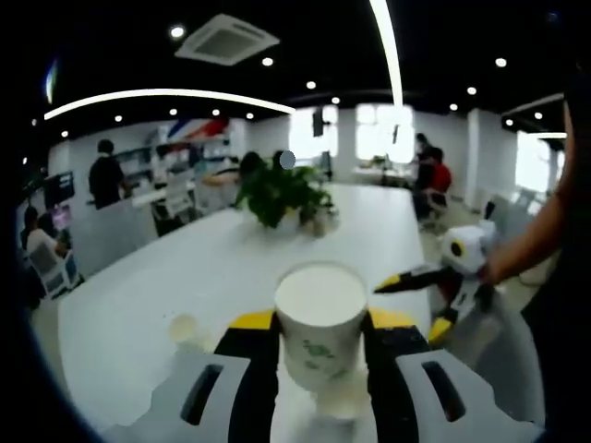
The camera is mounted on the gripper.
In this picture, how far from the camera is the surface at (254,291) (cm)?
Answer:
approximately 49.8 cm
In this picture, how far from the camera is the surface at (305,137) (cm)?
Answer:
approximately 541.7 cm
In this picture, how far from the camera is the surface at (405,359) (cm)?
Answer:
approximately 5.4 cm
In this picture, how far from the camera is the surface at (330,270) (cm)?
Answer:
approximately 11.3 cm
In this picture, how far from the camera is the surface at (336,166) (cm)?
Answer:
approximately 542.7 cm
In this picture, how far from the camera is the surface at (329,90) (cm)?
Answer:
approximately 410.6 cm
